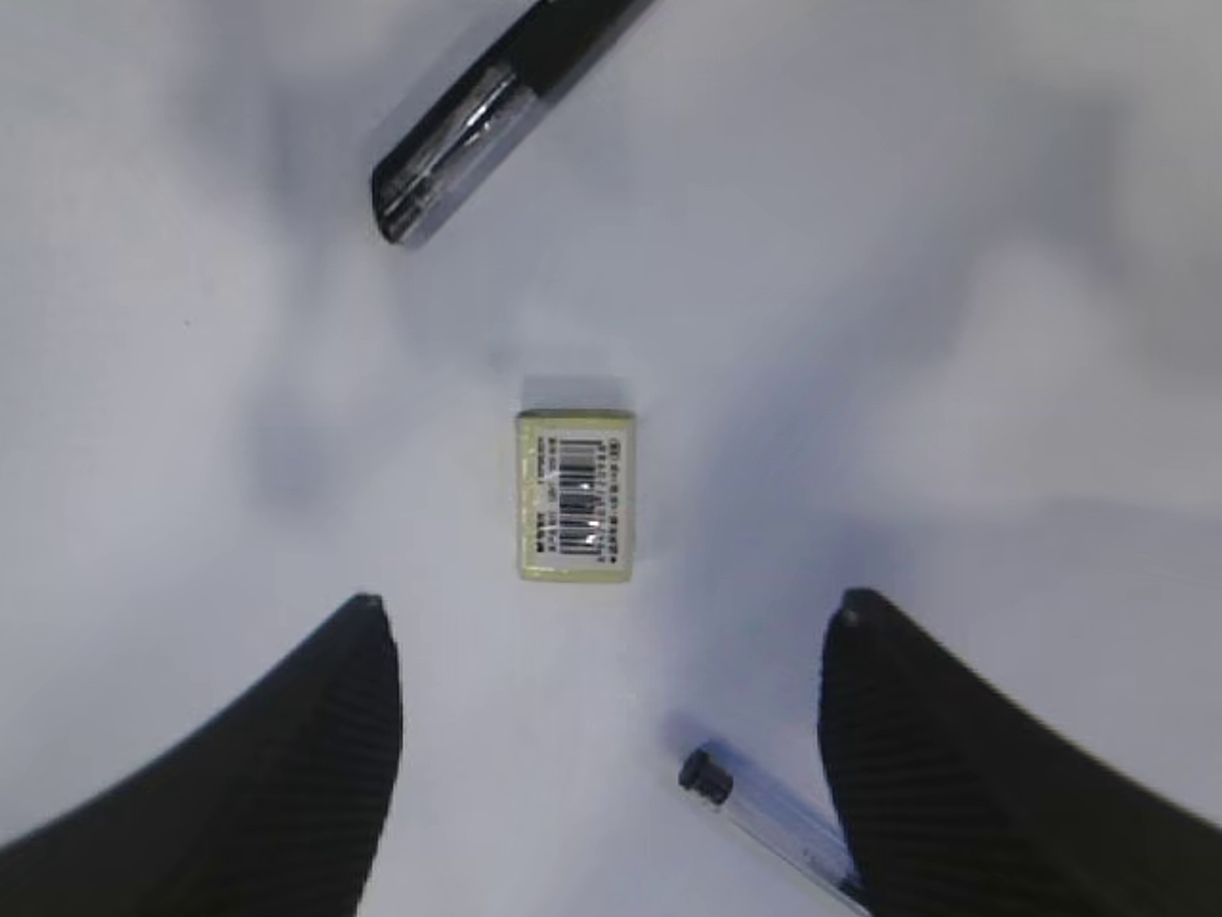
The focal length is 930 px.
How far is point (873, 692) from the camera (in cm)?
10.0
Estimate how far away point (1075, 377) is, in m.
0.17
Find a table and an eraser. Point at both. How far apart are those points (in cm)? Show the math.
Table: pixel (993, 381), depth ≈ 17.6 cm
Eraser: pixel (575, 493), depth ≈ 17.4 cm
Gap in the image plane ≈ 8.1 cm
Depth gap = 17.6 - 17.4 = 0.2 cm
Total distance = sqrt(gap in the image plane^2 + depth gap^2) = sqrt(8.1^2 + 0.2^2) = 8.1 cm
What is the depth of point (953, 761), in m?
0.08
